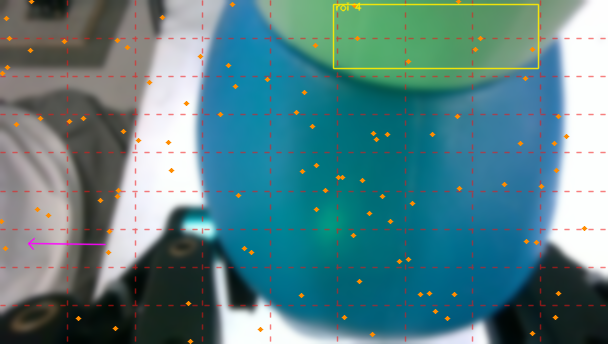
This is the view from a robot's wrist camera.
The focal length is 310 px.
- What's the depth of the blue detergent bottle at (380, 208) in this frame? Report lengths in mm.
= 50
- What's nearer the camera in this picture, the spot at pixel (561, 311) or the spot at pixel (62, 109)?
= spot at pixel (561, 311)
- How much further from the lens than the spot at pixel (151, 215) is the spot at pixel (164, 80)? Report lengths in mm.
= 62
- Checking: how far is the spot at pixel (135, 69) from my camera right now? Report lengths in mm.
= 1159
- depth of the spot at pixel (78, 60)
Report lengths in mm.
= 1191
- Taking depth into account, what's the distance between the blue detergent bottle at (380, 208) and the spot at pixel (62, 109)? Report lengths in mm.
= 395
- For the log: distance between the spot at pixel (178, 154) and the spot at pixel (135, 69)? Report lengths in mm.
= 1074
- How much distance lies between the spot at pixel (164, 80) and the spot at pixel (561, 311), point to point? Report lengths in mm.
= 353
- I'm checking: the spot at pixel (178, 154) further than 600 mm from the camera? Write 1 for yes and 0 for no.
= 0
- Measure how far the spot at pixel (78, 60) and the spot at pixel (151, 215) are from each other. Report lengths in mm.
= 1273
